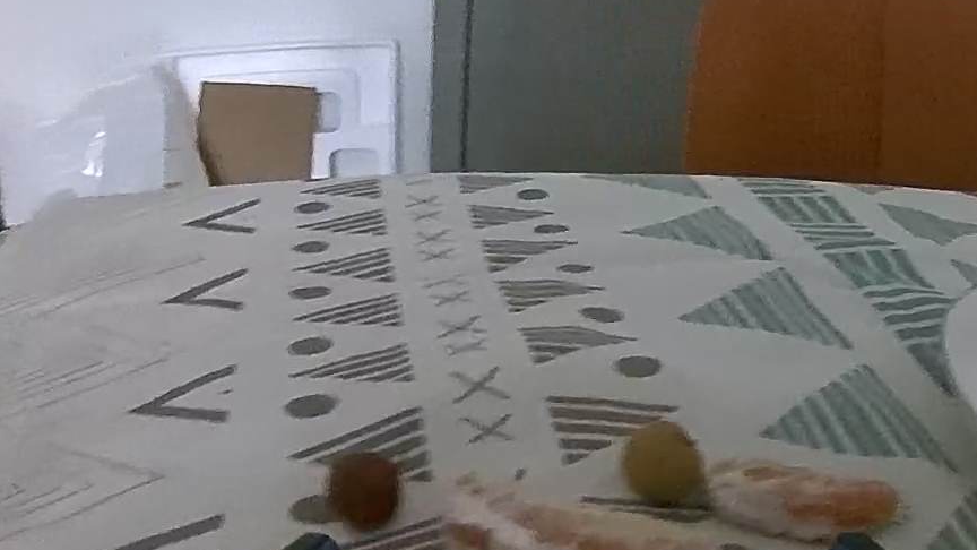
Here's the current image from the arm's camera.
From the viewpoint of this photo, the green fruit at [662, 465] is 27 centimetres away.
